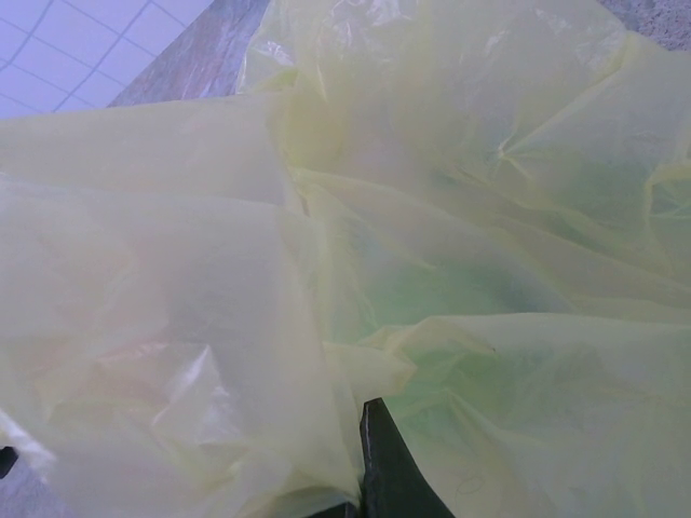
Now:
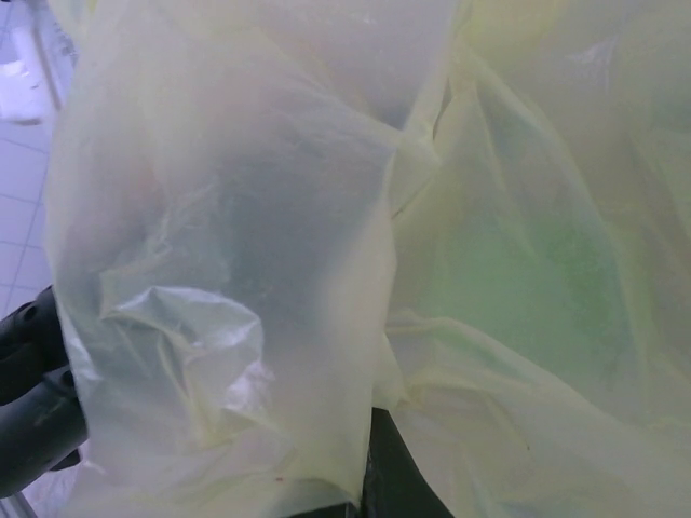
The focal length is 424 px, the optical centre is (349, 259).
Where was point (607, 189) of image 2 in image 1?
[447, 241]
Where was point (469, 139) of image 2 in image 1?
[330, 222]
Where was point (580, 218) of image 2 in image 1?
[430, 270]
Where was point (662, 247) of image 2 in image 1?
[499, 281]
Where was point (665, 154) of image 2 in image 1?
[482, 204]
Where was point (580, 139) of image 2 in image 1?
[417, 205]
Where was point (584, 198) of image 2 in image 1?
[429, 252]
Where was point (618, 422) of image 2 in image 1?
[498, 448]
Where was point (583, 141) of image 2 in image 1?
[420, 206]
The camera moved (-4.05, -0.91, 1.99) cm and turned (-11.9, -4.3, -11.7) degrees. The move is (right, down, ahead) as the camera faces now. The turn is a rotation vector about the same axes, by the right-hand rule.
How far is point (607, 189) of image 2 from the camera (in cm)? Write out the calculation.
In image 1: (447, 241)
Lens distortion: small
Corrected for the turn = (447, 241) rotated by (11.9, 4.3, 11.7) degrees = (495, 175)
Shift in x = 495 - 607 = -112 px
Pixels from centre = 495 - 349 = 146 px
Depth = (focal length · move right - pixels from centre · move ahead) / shift = (424 · (-4.05) - 146 · 1.99) / (-112) = (-1717.2 - 290.54) / (-112) = -2007.74 / (-112) = 17.9 cm
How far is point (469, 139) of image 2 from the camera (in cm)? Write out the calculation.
In image 1: (330, 222)
Lens distortion: small
Corrected for the turn = (330, 222) rotated by (11.9, 4.3, 11.7) degrees = (379, 131)
Shift in x = 379 - 469 = -90 px
Pixels from centre = 379 - 349 = 30 px
Depth = (focal length · move right - pixels from centre · move ahead) / shift = (424 · (-4.05) - 30 · 1.99) / (-90) = (-1717.2 - 59.7) / (-90) = -1776.9 / (-90) = 19.7 cm
